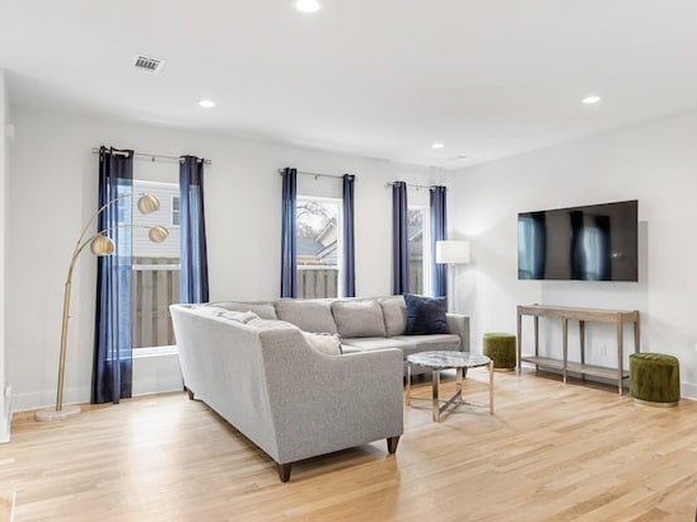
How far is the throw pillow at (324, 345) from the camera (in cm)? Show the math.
Edge pixels: (306, 340), (341, 343)
True span ≈ 22.5 cm
Span in pixels = √((341 - 306)² + (343 - 340)²) = 35 px
Focal length ≈ 490 px
Depth = focal length · true span / span in pixels = 490 · 22.5 / 35 = 315.0 cm
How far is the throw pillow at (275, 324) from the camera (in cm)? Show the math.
Edge pixels: (247, 323), (298, 328)
True span ≈ 32.2 cm
Span in pixels = √((298 - 247)² + (328 - 323)²) = 51 px
Depth = focal length · true span / span in pixels = 490 · 32.2 / 51 = 309.4 cm
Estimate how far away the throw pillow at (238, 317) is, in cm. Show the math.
Edge pixels: (217, 315), (259, 318)
True span ≈ 30.2 cm
Span in pixels = √((259 - 217)² + (318 - 315)²) = 42 px
Depth = focal length · true span / span in pixels = 490 · 30.2 / 42 = 352.3 cm
